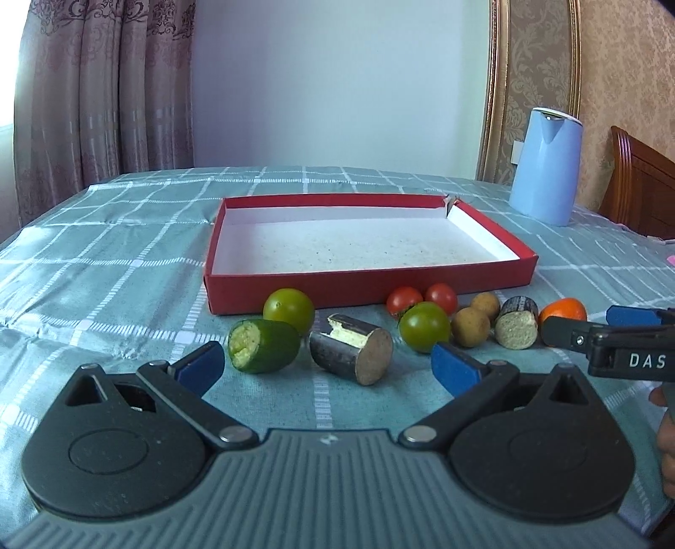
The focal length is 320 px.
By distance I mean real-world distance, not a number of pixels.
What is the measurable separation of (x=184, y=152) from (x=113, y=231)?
1.107 meters

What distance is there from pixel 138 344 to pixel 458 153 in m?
1.236

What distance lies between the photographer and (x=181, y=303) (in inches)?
9.00

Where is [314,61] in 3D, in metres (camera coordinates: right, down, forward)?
(-0.058, -0.809, 1.045)

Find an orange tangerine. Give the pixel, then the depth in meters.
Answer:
(563, 310), 0.185 meters

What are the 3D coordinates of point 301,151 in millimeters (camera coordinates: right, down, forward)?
(-114, -475, 1231)

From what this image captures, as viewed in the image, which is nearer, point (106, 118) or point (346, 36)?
point (106, 118)

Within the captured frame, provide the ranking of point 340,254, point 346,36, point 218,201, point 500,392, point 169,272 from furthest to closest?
1. point 346,36
2. point 218,201
3. point 340,254
4. point 169,272
5. point 500,392

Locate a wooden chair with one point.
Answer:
(641, 186)

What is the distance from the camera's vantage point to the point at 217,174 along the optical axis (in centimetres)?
63.4

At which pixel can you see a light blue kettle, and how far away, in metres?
[546, 167], 0.492 metres

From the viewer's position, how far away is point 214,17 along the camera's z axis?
97.4 cm

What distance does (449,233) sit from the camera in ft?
1.293

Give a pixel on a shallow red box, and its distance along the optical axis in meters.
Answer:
(371,287), 0.233 meters

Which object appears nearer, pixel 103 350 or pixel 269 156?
pixel 103 350

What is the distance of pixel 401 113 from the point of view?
1.090m

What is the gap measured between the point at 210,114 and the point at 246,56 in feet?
0.996

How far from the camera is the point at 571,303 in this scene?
0.186 meters

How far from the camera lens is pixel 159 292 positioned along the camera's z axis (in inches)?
9.40

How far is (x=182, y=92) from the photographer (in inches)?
44.59

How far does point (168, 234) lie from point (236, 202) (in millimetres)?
93
